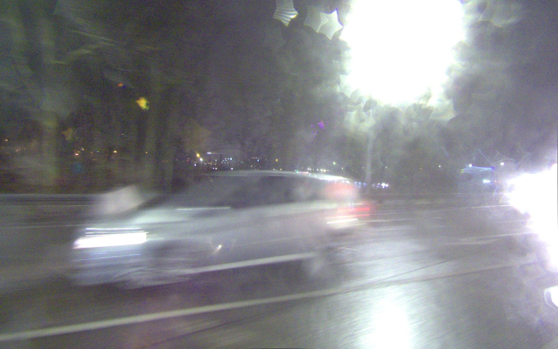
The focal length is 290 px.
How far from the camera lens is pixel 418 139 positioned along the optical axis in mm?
22441

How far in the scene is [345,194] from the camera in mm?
5014

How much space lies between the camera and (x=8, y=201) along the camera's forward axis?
8314 mm

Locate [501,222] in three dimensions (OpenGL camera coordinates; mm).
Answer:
(7997, -1613, -10399)

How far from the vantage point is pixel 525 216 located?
1214 centimetres

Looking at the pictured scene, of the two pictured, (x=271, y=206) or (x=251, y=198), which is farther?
(x=251, y=198)

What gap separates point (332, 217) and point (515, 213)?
42.6 feet

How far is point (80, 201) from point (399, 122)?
22.0 m

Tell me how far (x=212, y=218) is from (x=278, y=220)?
1005 mm

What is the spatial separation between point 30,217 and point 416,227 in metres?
11.4

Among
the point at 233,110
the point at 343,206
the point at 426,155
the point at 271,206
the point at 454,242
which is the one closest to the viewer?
the point at 271,206

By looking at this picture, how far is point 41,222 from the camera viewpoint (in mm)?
8183

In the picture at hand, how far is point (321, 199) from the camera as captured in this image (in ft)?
15.9

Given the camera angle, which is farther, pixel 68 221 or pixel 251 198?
pixel 68 221

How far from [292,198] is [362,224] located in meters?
1.43

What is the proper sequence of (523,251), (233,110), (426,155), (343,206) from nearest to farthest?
(343,206) → (523,251) → (233,110) → (426,155)

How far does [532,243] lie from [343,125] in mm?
11963

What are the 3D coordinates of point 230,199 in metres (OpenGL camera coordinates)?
(-0.74, -0.32, -4.21)

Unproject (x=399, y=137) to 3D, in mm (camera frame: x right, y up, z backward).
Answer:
(8510, 2704, -20544)

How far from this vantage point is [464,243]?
693 centimetres

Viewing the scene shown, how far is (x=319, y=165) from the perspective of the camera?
28251mm

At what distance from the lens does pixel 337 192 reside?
16.4ft

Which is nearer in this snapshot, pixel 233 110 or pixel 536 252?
pixel 536 252
